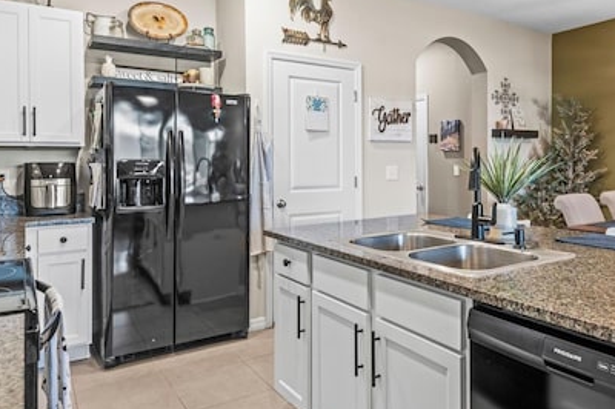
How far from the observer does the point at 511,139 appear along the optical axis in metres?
5.19

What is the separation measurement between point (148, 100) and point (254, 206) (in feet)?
3.34

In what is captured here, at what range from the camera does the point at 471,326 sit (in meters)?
1.38

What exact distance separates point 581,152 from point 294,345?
4171 mm

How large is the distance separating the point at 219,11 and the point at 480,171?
2961 mm

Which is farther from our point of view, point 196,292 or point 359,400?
point 196,292

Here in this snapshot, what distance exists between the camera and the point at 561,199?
12.4ft

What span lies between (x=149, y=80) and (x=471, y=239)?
259cm

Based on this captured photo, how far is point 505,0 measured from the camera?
437 centimetres

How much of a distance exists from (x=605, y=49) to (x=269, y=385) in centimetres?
472

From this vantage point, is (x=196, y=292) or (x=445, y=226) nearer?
(x=445, y=226)

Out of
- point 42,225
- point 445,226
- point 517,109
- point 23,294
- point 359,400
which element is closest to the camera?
point 23,294

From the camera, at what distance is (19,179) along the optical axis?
3.64 m

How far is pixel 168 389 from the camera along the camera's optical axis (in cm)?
296

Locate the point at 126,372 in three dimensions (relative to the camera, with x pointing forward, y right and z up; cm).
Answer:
(323, -108, -101)

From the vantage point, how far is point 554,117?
214 inches

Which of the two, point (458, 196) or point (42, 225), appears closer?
point (42, 225)

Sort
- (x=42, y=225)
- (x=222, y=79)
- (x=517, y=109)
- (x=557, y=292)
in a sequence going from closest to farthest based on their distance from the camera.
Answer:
(x=557, y=292), (x=42, y=225), (x=222, y=79), (x=517, y=109)

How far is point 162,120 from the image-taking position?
3.29 m

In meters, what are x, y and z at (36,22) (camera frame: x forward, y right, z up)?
(3.34, -1.75, 1.20)

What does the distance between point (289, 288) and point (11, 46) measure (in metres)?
2.46

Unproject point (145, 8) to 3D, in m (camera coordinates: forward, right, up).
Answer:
(3.77, -1.21, 1.49)

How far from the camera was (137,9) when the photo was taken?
3.75 metres
